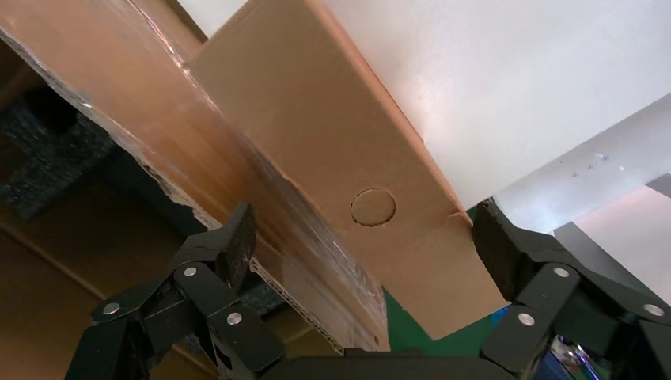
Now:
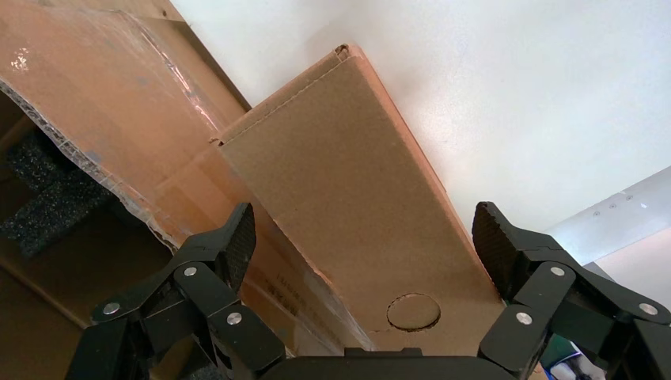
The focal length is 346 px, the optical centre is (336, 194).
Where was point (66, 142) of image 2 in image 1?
[58, 82]
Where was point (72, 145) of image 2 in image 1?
[63, 85]
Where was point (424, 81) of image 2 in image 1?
[398, 37]
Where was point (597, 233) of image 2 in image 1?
[576, 193]
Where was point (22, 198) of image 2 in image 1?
[16, 163]
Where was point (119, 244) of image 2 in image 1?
[113, 209]
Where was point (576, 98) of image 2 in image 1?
[543, 51]
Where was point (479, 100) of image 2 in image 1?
[452, 55]
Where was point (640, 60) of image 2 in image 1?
[602, 12]
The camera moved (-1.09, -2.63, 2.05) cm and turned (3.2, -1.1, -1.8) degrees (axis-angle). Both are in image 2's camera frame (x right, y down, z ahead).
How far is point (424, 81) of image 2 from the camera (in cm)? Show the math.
Match in image 1: (398, 37)
Lens distortion: small
Corrected for the turn = (398, 37) rotated by (-3.2, 1.1, 1.8) degrees = (408, 61)
Disparity in y = 61 - 81 = -20 px
Pixels from centre = 61 - 194 = -133 px
Depth = (focal length * move down - pixels from centre * move ahead) / disparity = (346 * (-2.63) - (-133) * 2.05) / (-20) = (-909.98 - (-272.65)) / (-20) = -637.33 / (-20) = 31.9 cm
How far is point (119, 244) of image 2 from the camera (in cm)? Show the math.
Match in image 1: (113, 209)
Lens distortion: small
Corrected for the turn = (113, 209) rotated by (-3.2, 1.1, 1.8) degrees = (121, 221)
Disparity in y = 221 - 244 = -23 px
Pixels from centre = 221 - 194 = 27 px
Depth = (focal length * move down - pixels from centre * move ahead) / disparity = (346 * (-2.63) - 27 * 2.05) / (-23) = (-909.98 - 55.35) / (-23) = -965.33 / (-23) = 42.0 cm
